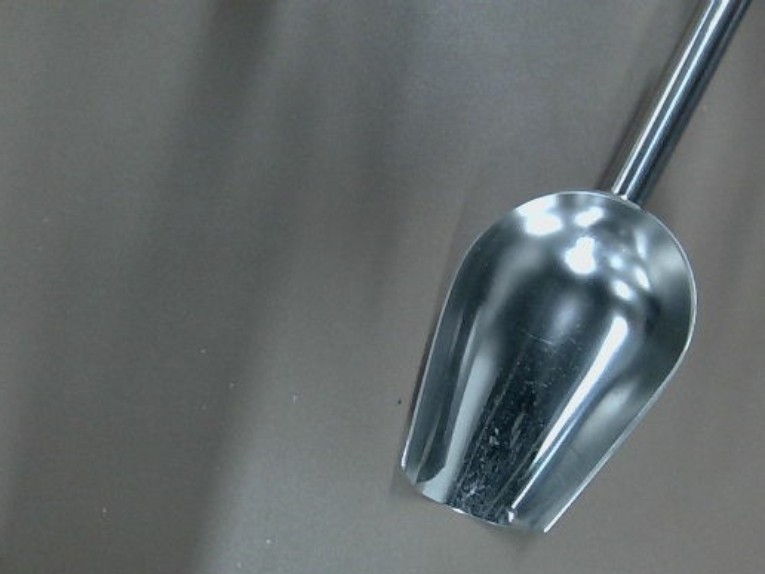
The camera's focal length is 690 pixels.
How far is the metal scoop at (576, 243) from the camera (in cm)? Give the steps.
Physical size ≈ 7.9 cm
Edges: (509, 213), (694, 297)
Size in the image = √((694 − 509)² + (297 − 213)²) = 203 px
Distance from the camera = focal length × physical size ÷ size in the image = 690 × 7.9 ÷ 203 = 26.9 cm
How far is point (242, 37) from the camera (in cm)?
28.7
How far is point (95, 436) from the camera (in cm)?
29.0
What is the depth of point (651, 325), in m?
0.275
